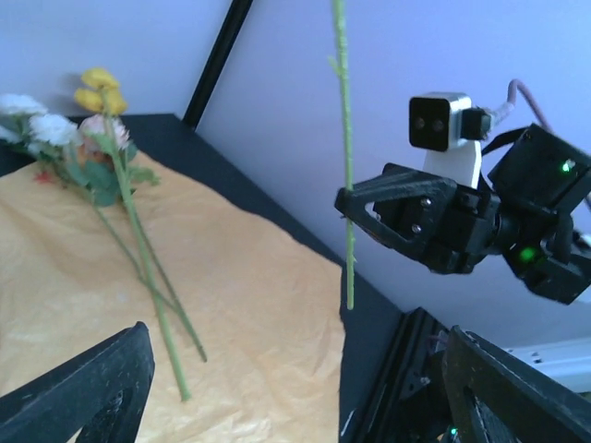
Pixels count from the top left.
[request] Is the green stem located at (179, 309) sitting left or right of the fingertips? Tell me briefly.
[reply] Looks like left.
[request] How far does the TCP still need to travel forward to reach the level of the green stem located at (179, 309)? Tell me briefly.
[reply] 12.0 inches in the pointing direction.
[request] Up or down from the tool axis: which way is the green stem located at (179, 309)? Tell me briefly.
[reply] Move the gripper down.
